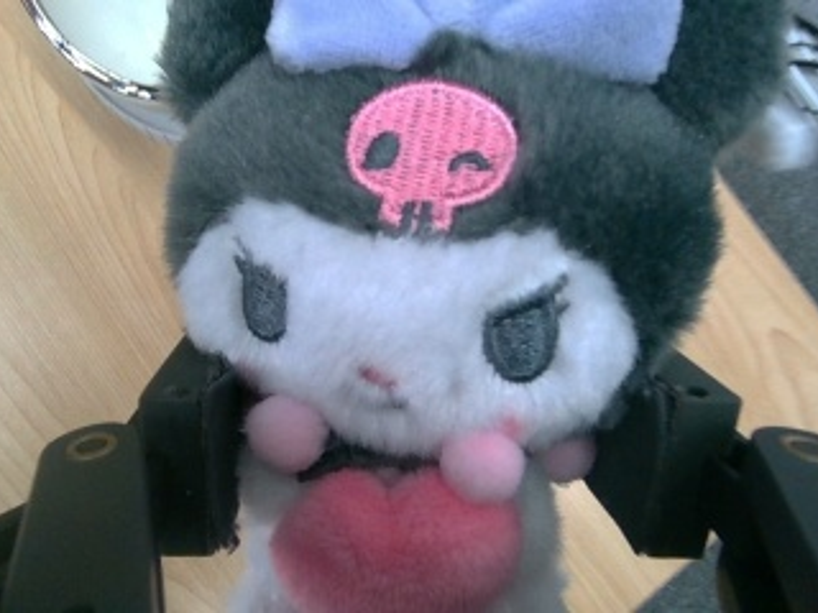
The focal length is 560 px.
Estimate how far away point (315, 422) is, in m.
0.075
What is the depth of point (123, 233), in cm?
28.5
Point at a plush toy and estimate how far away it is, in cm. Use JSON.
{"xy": [446, 226], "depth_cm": 6.5}
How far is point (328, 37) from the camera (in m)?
0.063
